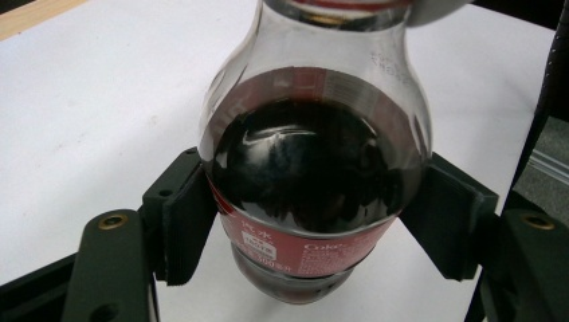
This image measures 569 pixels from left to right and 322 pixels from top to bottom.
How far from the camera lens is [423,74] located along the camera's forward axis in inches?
11.88

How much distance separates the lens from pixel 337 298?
0.602ft

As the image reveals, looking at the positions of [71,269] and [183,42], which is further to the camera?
[183,42]

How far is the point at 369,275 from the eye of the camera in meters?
0.19

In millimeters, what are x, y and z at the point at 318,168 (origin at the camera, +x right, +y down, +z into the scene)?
(8, 2, 70)

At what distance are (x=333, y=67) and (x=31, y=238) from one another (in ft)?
0.78

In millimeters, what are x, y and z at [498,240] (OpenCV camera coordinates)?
(52, 19, 70)

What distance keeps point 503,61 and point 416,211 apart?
32.0cm

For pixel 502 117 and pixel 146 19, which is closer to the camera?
pixel 502 117

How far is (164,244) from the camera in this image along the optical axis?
0.246ft

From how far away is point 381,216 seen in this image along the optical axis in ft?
0.25

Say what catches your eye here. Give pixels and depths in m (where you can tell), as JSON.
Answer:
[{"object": "red label", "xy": [302, 252], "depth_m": 0.081}, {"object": "black cable", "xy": [553, 81]}, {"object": "small cola bottle", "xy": [316, 161], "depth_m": 0.069}, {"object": "white table", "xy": [86, 114], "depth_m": 0.259}]

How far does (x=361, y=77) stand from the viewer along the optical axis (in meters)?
0.07

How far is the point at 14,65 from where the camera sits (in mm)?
291

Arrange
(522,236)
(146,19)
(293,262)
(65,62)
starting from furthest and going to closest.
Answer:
(146,19) → (65,62) → (293,262) → (522,236)

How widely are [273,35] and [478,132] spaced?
0.26 meters

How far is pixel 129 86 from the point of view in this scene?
28.0 cm
